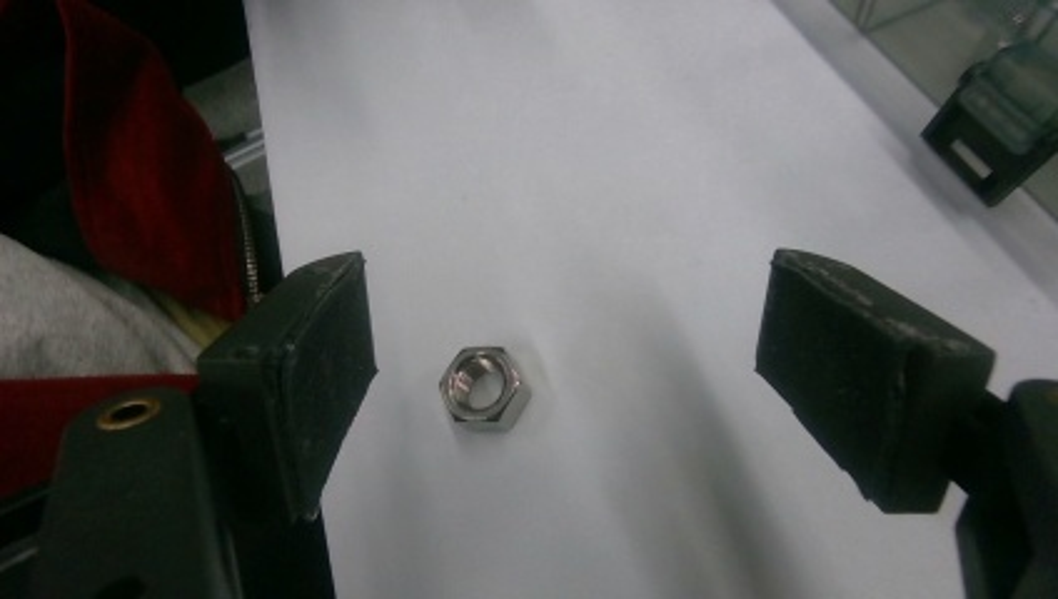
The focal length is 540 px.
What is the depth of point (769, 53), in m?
0.18
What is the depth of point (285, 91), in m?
0.23
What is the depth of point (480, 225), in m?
0.18
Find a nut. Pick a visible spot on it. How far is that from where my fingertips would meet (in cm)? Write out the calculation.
Where the fingertips would meet: pixel (571, 330), depth ≈ 11.2 cm
Nut: pixel (480, 363), depth ≈ 14.7 cm
Forward = object depth − fingertip depth = 14.7 − 11.2 = 3.5 cm
Right of the fingertips ≈ -2.2 cm
Down from the fingertips ≈ 1.1 cm
Total distance = √(forward² + right² + down²) = √(3.5² + (-2.2)² + 1.1²) = 4.3 cm
